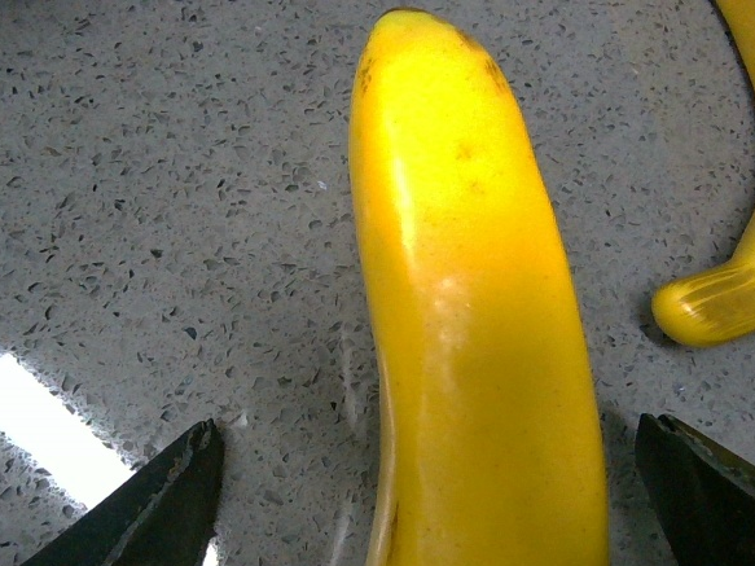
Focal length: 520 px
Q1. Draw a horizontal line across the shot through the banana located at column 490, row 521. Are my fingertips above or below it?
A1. above

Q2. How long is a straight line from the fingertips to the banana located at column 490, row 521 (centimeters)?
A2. 2.9 cm

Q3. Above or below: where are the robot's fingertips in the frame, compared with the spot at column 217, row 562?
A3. above

